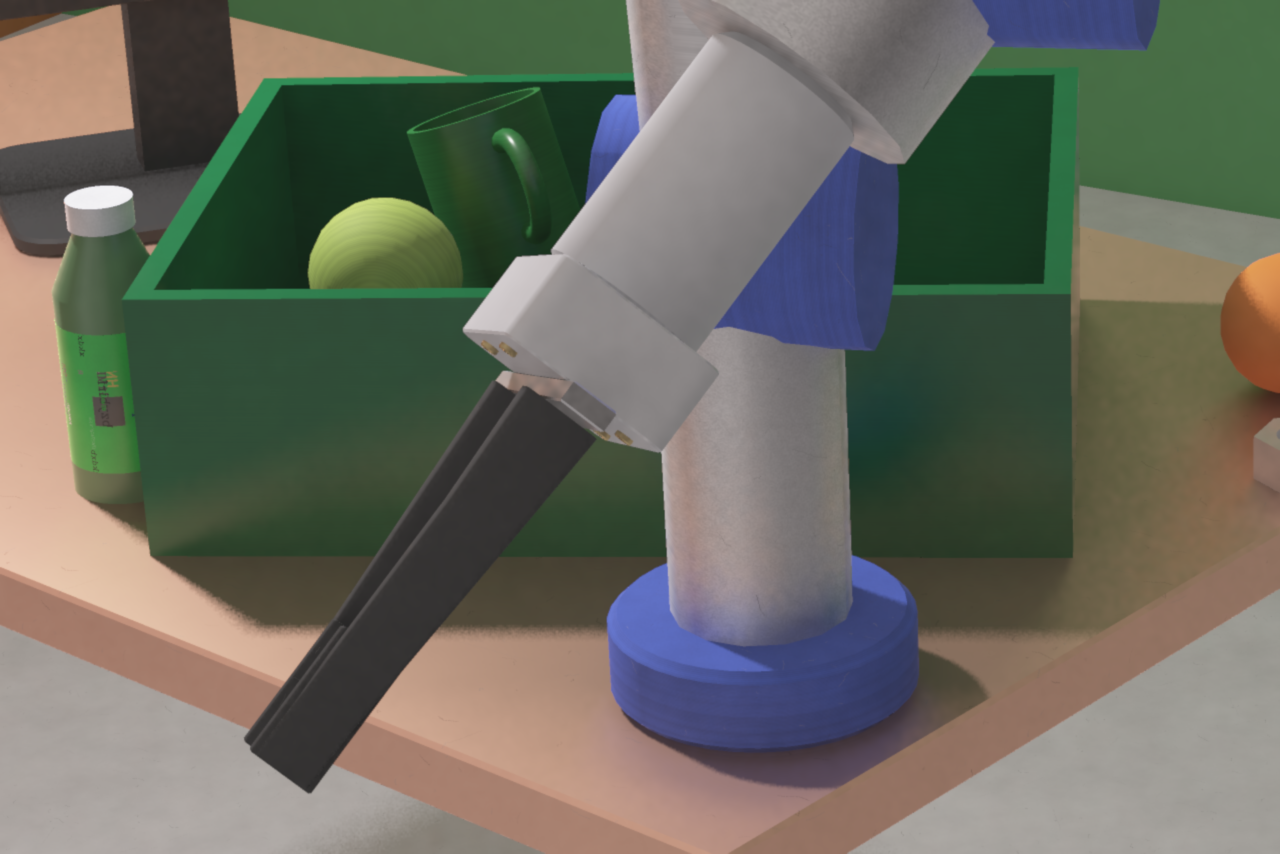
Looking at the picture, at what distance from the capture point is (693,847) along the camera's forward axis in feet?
4.728

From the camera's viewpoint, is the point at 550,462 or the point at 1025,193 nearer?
the point at 550,462

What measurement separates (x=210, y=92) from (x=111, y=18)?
33.4 cm

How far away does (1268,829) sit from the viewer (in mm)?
3083

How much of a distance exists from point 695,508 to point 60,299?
37.0 cm

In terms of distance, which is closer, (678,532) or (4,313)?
(678,532)

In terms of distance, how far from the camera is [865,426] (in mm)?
1640

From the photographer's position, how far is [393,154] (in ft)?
6.316

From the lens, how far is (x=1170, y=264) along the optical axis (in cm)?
196.4

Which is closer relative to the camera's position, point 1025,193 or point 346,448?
point 346,448

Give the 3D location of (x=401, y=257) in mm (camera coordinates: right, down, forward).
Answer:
(-106, -75, 1739)

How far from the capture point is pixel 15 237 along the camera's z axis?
206.6cm

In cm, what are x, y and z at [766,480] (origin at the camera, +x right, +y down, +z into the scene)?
(4.8, 2.0, 148.5)

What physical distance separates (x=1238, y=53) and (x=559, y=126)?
2503 millimetres

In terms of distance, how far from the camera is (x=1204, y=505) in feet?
5.561

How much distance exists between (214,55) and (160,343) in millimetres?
502

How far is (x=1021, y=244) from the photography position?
1907 millimetres
